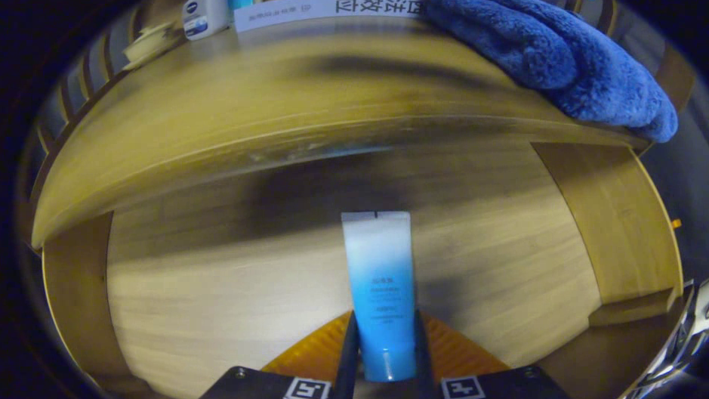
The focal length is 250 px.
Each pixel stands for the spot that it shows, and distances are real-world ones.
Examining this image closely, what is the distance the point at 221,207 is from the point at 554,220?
11.19 inches

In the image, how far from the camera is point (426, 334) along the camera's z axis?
10.1cm

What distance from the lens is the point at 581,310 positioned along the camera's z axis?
126 mm

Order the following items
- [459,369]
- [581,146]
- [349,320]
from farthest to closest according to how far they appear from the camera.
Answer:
[581,146], [349,320], [459,369]

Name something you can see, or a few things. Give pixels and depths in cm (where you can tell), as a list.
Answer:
- open drawer [201,283]: 15.3 cm
- tube [380,283]: 12.6 cm
- towel [549,49]
- tabletop [239,109]: 7.3 cm

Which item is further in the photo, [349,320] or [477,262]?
[477,262]

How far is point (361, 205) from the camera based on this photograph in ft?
0.58

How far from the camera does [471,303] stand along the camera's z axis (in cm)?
14.1

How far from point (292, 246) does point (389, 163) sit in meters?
0.10

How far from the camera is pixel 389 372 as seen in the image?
0.10m

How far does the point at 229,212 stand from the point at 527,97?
0.21m

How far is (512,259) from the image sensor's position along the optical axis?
15.3 cm

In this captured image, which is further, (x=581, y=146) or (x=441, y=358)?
(x=581, y=146)

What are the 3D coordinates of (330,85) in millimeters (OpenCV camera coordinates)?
(-10, -45, 77)

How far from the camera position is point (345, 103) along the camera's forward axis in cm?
7.1

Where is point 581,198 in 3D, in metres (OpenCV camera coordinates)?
(0.206, -0.009, 0.156)

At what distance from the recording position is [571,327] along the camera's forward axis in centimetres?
12.1

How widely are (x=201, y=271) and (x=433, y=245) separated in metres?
0.18
